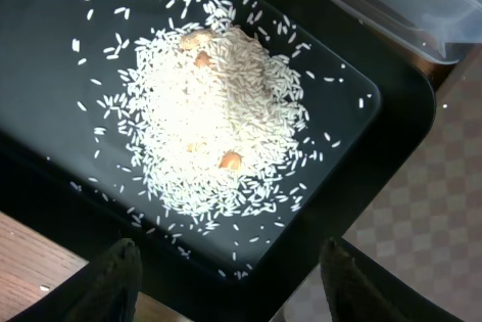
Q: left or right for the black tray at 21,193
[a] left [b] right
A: a
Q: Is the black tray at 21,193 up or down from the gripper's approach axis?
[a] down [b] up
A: a
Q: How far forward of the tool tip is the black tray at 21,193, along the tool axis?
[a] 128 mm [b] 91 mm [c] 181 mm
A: b
